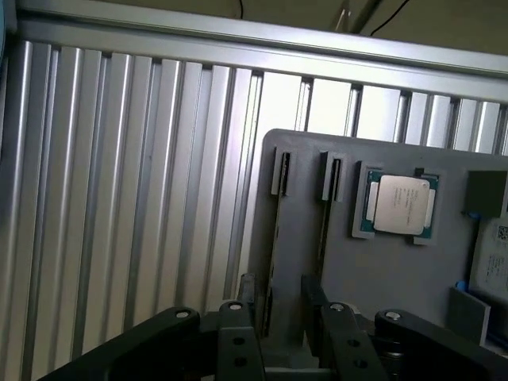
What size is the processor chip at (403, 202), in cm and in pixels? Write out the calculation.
Physical size ≈ 4.2 cm
Endpoints: (400, 233), (406, 177)
Size in pixels = sqrt((406 - 400)^2 + (233 - 177)^2) = 56 px
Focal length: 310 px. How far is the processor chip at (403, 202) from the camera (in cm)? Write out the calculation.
Distance = focal length * physical size / size in pixels = 310 * 4.2 / 56 = 23.2 cm
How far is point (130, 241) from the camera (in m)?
0.25
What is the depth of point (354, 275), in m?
0.24
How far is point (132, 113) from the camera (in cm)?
24.6
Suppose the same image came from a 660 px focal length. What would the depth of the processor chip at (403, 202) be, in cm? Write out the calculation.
Distance = focal length * physical size / size in pixels = 660 * 4.2 / 56 = 49.5 cm
